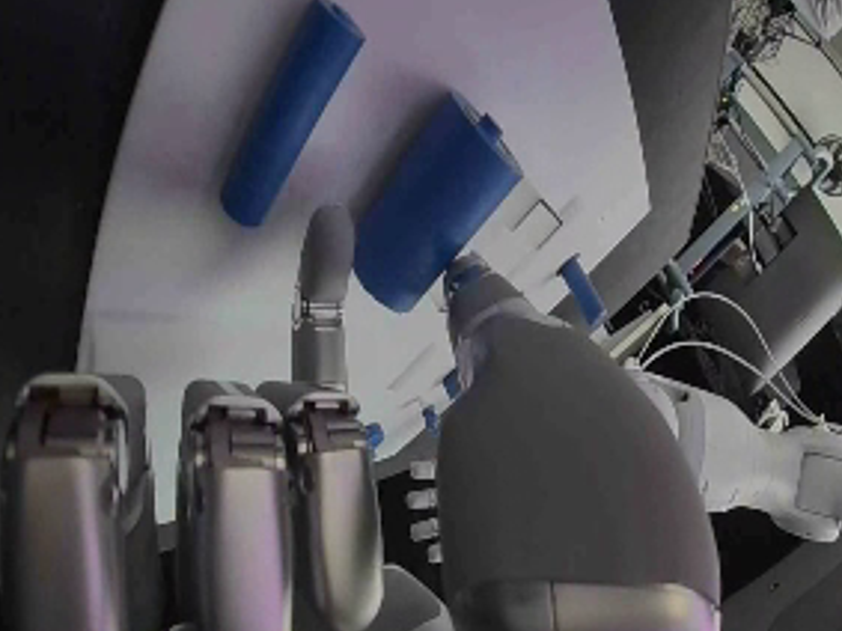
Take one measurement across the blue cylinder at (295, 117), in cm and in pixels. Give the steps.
Actual size ≈ 1.3 cm
Opposite edges: (263, 102), (314, 127)
Apparent size = √((314 - 263)² + (127 - 102)²) = 57 px
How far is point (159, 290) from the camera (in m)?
0.122
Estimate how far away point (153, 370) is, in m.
0.147
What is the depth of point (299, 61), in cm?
8.0
